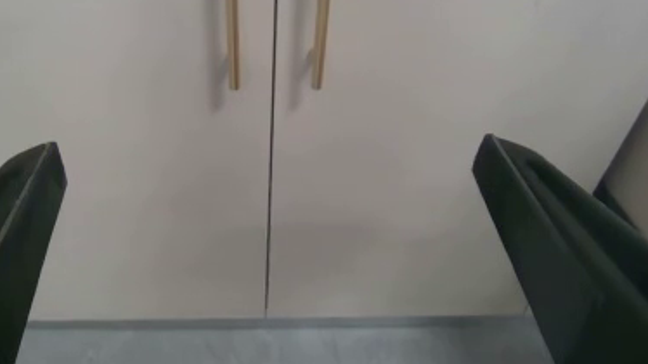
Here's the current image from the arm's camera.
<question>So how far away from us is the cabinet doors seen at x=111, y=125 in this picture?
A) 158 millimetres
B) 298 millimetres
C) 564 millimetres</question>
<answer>C) 564 millimetres</answer>
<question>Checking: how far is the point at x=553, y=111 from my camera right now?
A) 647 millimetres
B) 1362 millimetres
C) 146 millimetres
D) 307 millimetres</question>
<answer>A) 647 millimetres</answer>
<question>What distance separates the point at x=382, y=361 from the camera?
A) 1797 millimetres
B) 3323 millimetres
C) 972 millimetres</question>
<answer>C) 972 millimetres</answer>
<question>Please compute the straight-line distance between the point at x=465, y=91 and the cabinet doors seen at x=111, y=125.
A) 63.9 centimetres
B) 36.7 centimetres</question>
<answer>B) 36.7 centimetres</answer>
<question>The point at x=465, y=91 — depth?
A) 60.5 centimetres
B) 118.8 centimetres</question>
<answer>A) 60.5 centimetres</answer>
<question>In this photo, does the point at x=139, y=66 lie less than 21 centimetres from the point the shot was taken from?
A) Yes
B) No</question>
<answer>B) No</answer>
